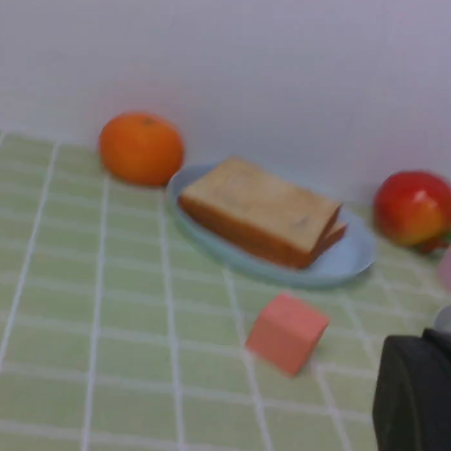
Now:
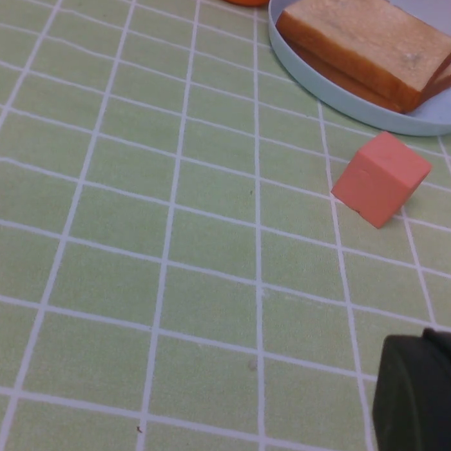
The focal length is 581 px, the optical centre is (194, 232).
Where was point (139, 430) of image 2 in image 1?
out of view
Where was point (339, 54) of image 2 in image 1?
[237, 223]
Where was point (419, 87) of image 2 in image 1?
[309, 247]
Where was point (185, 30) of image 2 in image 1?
[94, 215]
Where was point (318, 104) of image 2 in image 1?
[222, 269]
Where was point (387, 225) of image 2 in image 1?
[301, 373]
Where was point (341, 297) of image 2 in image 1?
[263, 450]
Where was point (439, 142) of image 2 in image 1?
[338, 290]
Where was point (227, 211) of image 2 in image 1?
[145, 378]
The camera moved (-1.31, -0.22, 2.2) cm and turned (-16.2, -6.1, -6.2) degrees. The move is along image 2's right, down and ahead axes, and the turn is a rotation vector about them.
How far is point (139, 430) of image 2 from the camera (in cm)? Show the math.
Same point in image 1: out of view, so can't triangulate
Depth by eye ≈ 21.5 cm
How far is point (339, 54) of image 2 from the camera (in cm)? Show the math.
Same point in image 1: (237, 223)
Lens distortion: small
With the camera's turn undone = (237, 223) rotated by (16.2, 6.1, 6.2) degrees = (314, 61)
Shift in x = 314 - 339 = -25 px
Pixels from centre = 314 - 194 = 120 px
Depth = (focal length × move right - pixels from centre × move ahead) / shift = (581 × (-1.31) - 120 × 2.2) / (-25) = (-761.11 - 264) / (-25) = -1025.11 / (-25) = 41.0 cm
